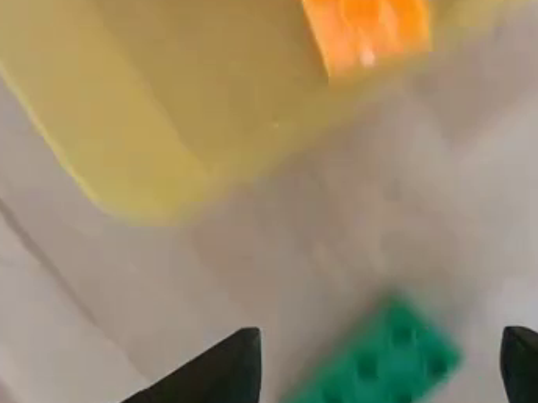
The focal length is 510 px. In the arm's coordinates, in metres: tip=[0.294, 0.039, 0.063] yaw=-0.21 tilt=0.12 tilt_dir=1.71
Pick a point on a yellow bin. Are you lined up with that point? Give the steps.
Yellow bin: at (160, 67)
Where the gripper would land: (369, 269)
Gap right in the image ~ -0.066 m
Gap up in the image ~ 0.065 m
Image right, in the arm's axes = (cos(yaw), sin(yaw)) = (cos(-0.21), sin(-0.21)) = (0.978, -0.208)
Image up, in the arm's axes = (-sin(yaw), cos(yaw)) = (0.208, 0.978)
Move = gap right * image right + gap up * image up = -0.066 * (0.978, -0.208) + 0.065 * (0.208, 0.978) = (-0.051, 0.077) m
New position = tip + move = (0.294, 0.039) + (-0.051, 0.077) = (0.243, 0.116) m
Distance to move = sqrt((-0.051)**2 + 0.077**2) = 0.092 m
Lined up (within 0.02 m)? 0.092 >= 0.02, so no
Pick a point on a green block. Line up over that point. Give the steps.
Green block: at (396, 358)
Where the gripper would land: (369, 269)
Gap right in the image ~ 0.010 m
Gap up in the image ~ -0.027 m
Image right, in the arm's axes = (cos(yaw), sin(yaw)) = (cos(-0.21), sin(-0.21)) = (0.978, -0.208)
Image up, in the arm's axes = (-sin(yaw), cos(yaw)) = (0.208, 0.978)
Move = gap right * image right + gap up * image up = 0.010 * (0.978, -0.208) + (-0.027) * (0.208, 0.978) = (0.004, -0.028) m
New position = tip + move = (0.294, 0.039) + (0.004, -0.028) = (0.298, 0.011) m
Distance to move = sqrt(0.004**2 + (-0.028)**2) = 0.028 m
Lined up before the move (within 0.02 m)? 0.028 >= 0.02, so no
